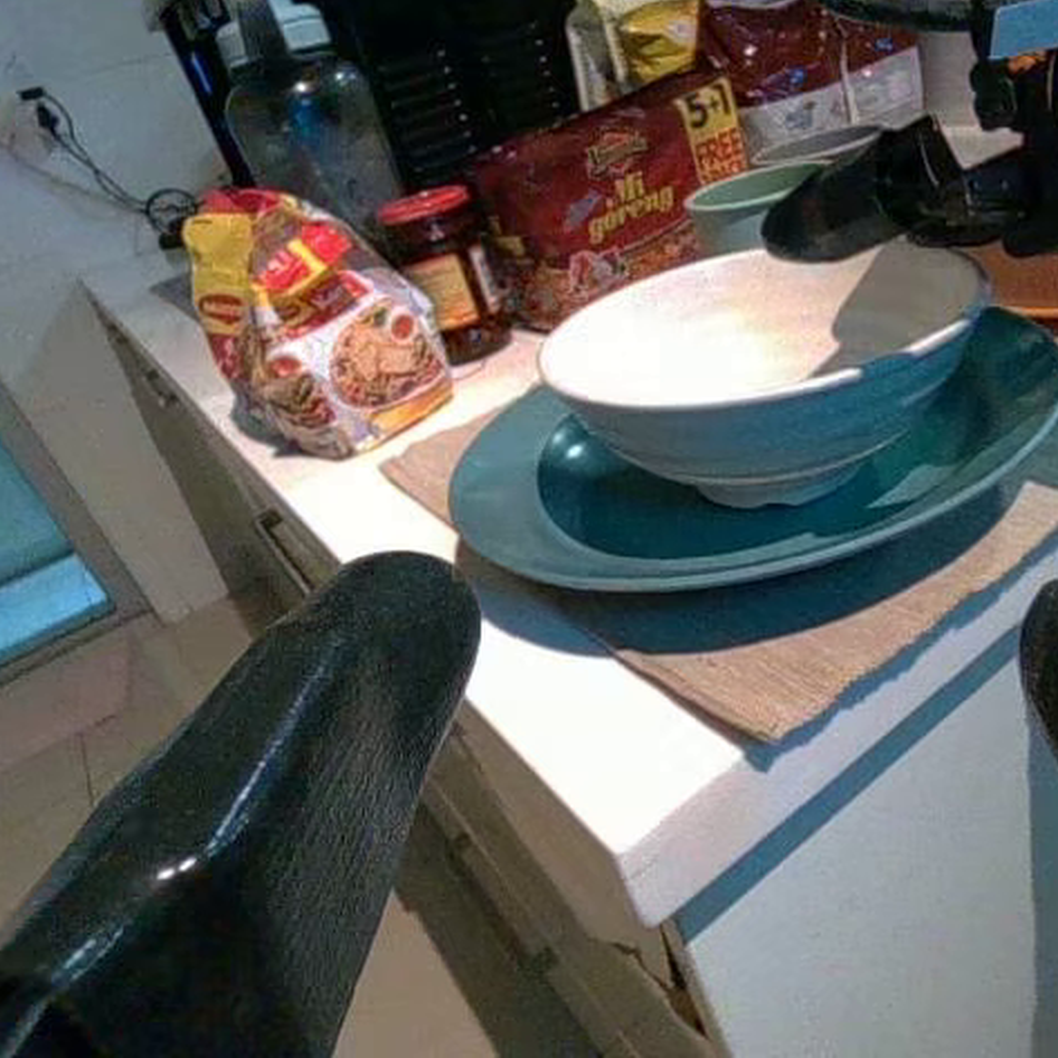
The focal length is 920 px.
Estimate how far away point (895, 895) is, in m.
0.352
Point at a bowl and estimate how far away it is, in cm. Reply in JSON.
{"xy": [696, 370], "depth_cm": 36.5}
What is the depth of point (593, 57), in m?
0.708
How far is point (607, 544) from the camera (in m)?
0.330
